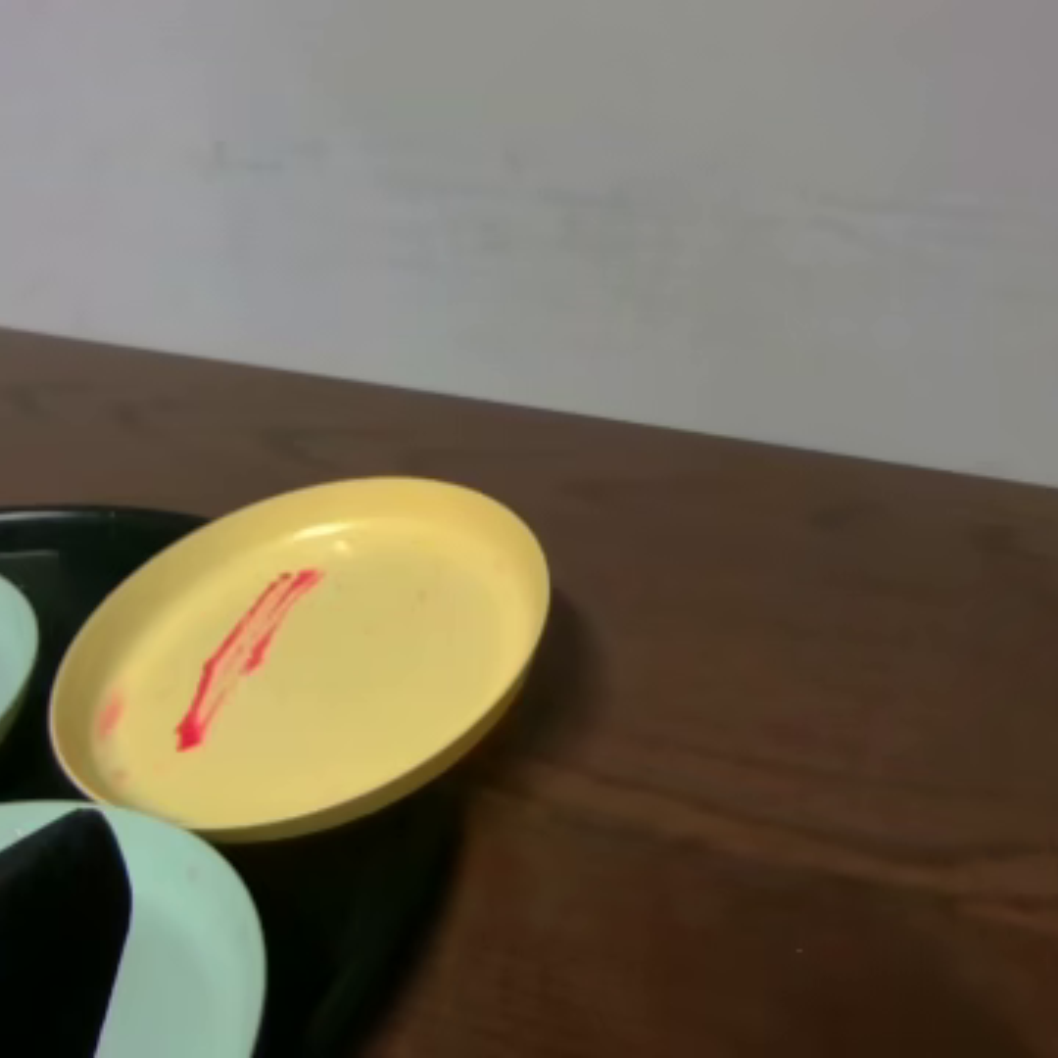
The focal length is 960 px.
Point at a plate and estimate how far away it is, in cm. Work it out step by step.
Position in the image: (292, 665)
Opposite edges: (58, 759), (544, 565)
Span in the image = √((544 − 58)² + (759 − 565)²) = 523 px
Real span ≈ 18.2 cm
Distance = focal length × real span / span in the image = 960 × 18.2 / 523 = 33.4 cm
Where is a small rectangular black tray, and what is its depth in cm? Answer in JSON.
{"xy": [345, 883], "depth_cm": 29.7}
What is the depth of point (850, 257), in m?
0.55
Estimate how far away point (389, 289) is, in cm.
63.0
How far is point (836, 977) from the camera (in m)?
0.28
